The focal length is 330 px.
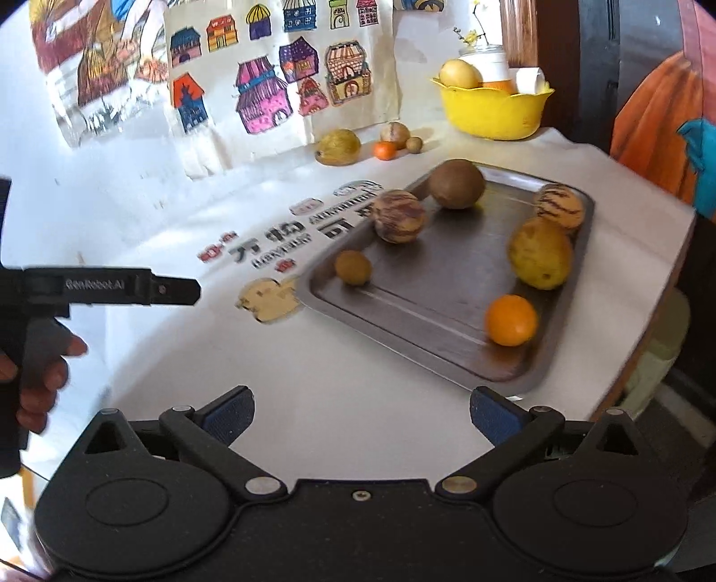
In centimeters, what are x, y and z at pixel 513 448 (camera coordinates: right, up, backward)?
(3.5, -3.2, -6.7)

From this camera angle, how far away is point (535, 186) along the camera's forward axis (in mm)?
351

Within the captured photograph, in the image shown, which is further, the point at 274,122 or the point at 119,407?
the point at 274,122

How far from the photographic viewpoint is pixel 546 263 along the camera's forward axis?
0.215m

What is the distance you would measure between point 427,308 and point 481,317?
4.3cm

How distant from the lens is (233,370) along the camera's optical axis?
23.7 centimetres

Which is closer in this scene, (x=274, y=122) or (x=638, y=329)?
(x=638, y=329)

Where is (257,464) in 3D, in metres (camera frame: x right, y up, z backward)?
(-0.064, -0.096, -0.184)

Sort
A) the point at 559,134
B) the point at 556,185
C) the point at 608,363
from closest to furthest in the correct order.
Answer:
the point at 608,363, the point at 556,185, the point at 559,134

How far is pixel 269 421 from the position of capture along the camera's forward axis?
8.07 inches

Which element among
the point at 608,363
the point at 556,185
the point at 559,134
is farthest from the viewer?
the point at 559,134

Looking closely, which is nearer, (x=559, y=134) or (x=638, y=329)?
(x=638, y=329)

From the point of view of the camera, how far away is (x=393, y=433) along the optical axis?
189mm

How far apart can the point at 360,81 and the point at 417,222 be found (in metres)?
0.332

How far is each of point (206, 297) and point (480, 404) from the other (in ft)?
0.898

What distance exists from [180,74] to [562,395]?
0.524 metres

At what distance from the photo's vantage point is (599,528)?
38mm

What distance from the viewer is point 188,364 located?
246 millimetres

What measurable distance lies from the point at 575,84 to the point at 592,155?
29.9cm

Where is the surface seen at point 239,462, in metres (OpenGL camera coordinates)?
(-0.026, -0.033, -0.063)

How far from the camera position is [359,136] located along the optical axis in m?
0.515

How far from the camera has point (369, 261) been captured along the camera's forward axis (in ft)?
0.911

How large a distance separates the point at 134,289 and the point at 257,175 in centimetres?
35.3
